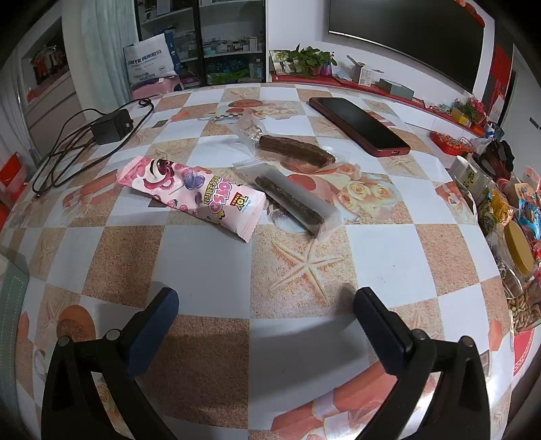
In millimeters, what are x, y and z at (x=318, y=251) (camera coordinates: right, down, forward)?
(33, 13, 128)

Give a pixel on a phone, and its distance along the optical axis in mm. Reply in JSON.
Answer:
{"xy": [358, 127], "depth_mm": 213}

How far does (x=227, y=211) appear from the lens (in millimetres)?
129

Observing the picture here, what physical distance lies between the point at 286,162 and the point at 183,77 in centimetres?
159.3

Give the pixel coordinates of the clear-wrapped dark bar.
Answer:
(290, 203)

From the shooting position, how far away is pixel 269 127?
0.22 m

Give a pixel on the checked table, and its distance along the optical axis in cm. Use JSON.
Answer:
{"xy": [209, 257], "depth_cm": 12.6}

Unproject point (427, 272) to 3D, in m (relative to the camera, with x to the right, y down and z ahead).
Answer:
(0.118, 0.030, 0.115)

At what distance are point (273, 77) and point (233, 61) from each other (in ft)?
1.08

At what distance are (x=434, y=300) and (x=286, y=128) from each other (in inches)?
8.89

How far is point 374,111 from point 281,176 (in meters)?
0.27

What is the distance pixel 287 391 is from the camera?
0.264 ft

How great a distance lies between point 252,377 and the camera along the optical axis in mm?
85

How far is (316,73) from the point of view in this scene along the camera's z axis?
1259mm

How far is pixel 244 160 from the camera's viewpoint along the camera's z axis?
17.8cm

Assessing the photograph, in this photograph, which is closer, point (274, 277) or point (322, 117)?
point (274, 277)

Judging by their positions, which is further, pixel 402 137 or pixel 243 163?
pixel 402 137

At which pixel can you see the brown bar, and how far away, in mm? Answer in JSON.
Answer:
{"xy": [296, 150], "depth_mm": 177}

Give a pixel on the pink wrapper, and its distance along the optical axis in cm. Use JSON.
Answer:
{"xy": [192, 194], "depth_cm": 14.1}

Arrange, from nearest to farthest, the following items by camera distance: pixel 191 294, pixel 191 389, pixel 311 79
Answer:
pixel 191 389 → pixel 191 294 → pixel 311 79

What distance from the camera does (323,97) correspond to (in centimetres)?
27.2

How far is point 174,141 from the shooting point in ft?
0.69
